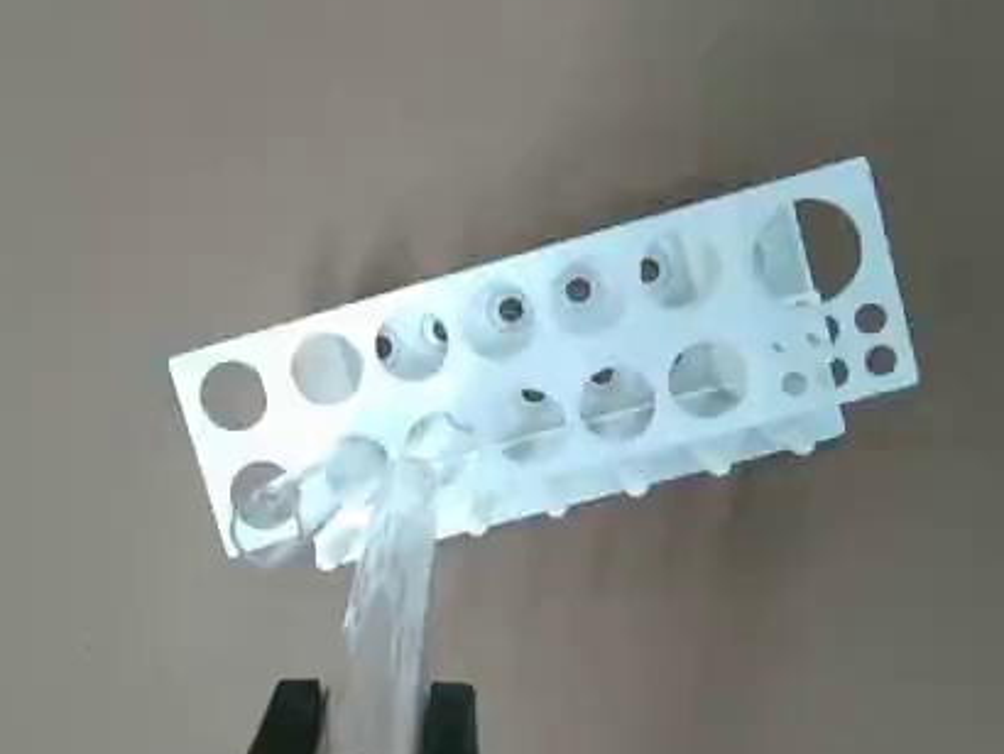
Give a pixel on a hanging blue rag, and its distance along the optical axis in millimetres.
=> I don't see any hanging blue rag in this image.
